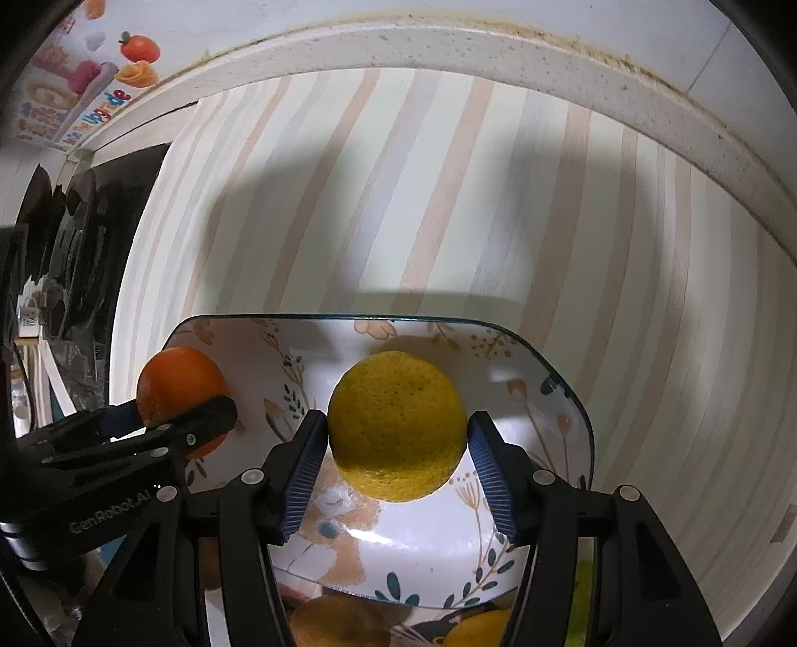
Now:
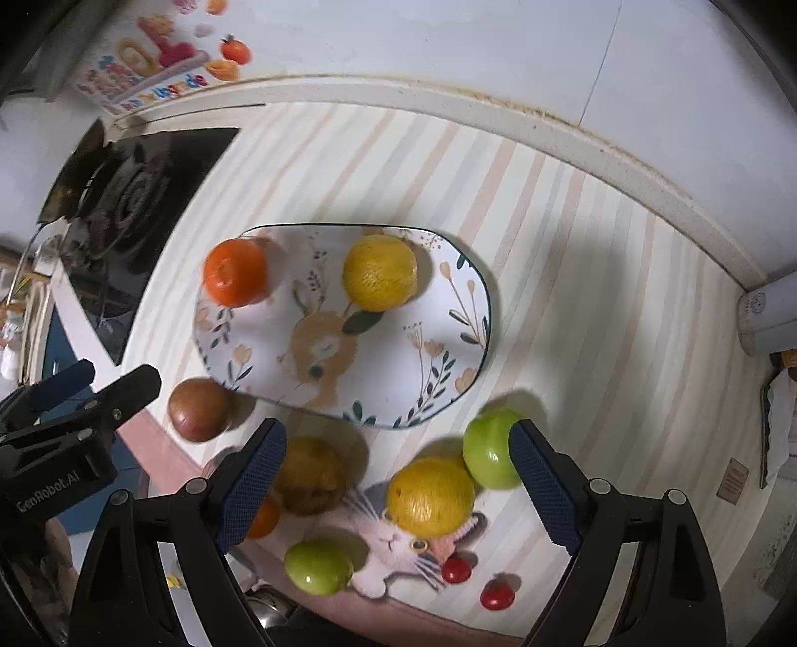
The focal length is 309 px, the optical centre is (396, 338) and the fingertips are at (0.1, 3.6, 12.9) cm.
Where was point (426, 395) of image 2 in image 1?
[486, 567]
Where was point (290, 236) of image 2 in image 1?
[239, 332]
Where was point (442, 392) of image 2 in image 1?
[509, 566]
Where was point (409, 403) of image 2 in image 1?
[464, 576]
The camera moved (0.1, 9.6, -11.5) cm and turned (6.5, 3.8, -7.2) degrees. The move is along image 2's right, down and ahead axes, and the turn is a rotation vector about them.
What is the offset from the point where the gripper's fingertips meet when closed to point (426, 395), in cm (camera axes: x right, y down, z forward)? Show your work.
In image 1: (486, 567)
Lens distortion: too large to triangulate
Depth by eye ≈ 22.7 cm
Right of the camera = (x − centre x) × depth / focal length = (426 − 396) × 22.7 / 309 = 2.2 cm
Down from the camera = (y − centre y) × depth / focal length = (395 − 338) × 22.7 / 309 = 4.2 cm
Offset = (right, down, depth) − fingertips = (2.2, 4.2, 22.7) − (0.1, 3.6, 12.9) = (2.1, 0.6, 9.8) cm
Between the fingers? no
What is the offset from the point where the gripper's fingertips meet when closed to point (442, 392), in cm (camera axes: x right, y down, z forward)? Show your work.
In image 1: (509, 566)
Lens distortion: too large to triangulate
Depth by eye ≈ 22.1 cm
Right of the camera = (x − centre x) × depth / focal length = (442 − 396) × 22.1 / 309 = 3.3 cm
Down from the camera = (y − centre y) × depth / focal length = (392 − 338) × 22.1 / 309 = 3.9 cm
Offset = (right, down, depth) − fingertips = (3.3, 3.9, 22.1) − (0.1, 3.6, 12.9) = (3.2, 0.3, 9.2) cm
Between the fingers? no
